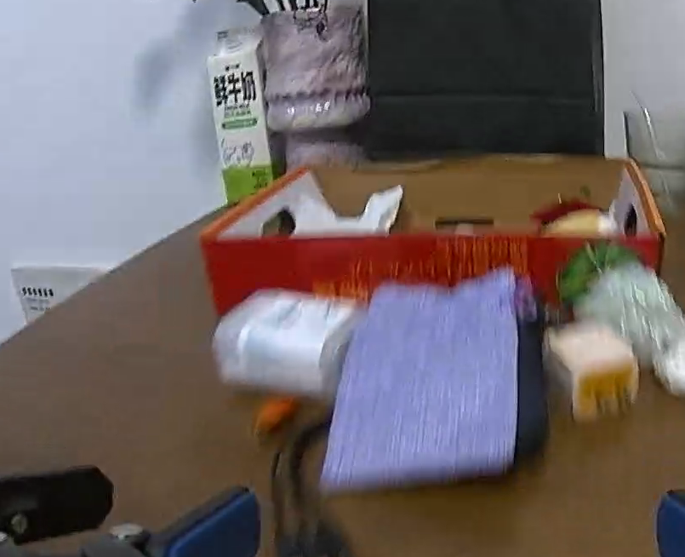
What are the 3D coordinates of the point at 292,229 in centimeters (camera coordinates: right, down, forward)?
(-4.8, -4.6, 59.3)

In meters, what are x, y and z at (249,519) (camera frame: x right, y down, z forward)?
(-0.020, 0.048, 0.122)

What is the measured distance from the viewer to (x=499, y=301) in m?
0.348

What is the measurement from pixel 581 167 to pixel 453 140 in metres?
0.155

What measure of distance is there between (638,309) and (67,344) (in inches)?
17.42

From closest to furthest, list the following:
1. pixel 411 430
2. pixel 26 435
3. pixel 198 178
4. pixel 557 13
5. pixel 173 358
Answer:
pixel 411 430, pixel 26 435, pixel 173 358, pixel 557 13, pixel 198 178

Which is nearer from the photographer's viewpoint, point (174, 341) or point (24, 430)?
point (24, 430)

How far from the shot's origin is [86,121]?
1.070 m

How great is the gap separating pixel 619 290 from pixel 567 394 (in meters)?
0.075

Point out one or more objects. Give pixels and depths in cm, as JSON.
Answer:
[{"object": "white packet", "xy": [280, 341], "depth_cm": 36.1}, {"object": "purple pouch", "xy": [428, 382], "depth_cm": 30.7}]

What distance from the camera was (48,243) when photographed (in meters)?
1.248

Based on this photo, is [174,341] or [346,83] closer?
[174,341]

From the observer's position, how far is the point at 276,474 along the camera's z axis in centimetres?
31.0

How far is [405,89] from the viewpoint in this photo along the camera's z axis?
67.8 cm

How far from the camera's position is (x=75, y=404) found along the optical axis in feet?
1.339

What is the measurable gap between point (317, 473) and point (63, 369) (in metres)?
0.263

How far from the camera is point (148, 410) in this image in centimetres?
38.7

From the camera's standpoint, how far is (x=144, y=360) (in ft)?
1.493
